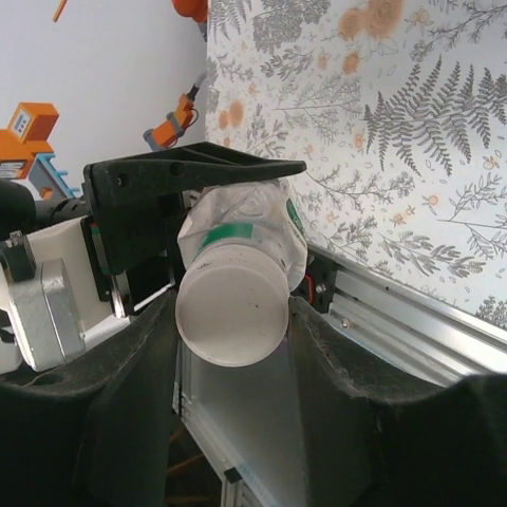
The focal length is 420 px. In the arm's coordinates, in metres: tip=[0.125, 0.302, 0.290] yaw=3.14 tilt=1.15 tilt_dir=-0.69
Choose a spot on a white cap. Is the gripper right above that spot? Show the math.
White cap: pixel (230, 318)
Spot straight below the gripper: (234, 305)
Offset right in the picture ≈ 0.005 m
Offset up in the picture ≈ -0.002 m
Picture right, in the arm's axes = (cos(yaw), sin(yaw)) = (cos(3.14), sin(3.14)) = (-1.000, 0.002)
Picture up, in the arm's axes = (-sin(yaw), cos(yaw)) = (-0.002, -1.000)
Move = offset right · picture right + offset up · picture up = 0.005 · (-1.000, 0.002) + (-0.002) · (-0.002, -1.000) = (-0.005, 0.002) m
New position = tip + move = (0.125, 0.302) + (-0.005, 0.002) = (0.120, 0.304) m
Length of the move = √((-0.005)² + 0.002²) = 0.005 m
Lined up (within 0.02 m)? 0.005 < 0.02, so yes
